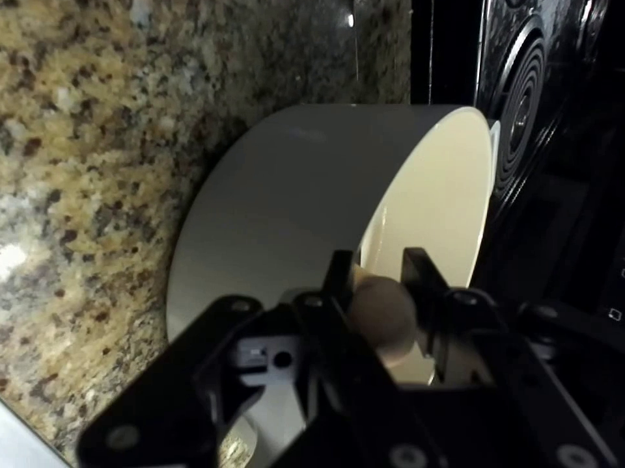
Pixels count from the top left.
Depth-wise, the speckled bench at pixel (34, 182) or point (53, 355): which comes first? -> Should be the speckled bench at pixel (34, 182).
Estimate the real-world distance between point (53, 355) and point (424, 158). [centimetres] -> Close to 26.8 cm.
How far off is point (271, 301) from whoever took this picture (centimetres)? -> Looks like 20.5 cm.
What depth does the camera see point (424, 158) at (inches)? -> Depth: 13.9 in.
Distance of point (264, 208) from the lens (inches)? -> Its depth is about 8.7 in.
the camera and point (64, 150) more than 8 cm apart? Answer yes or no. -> Yes.
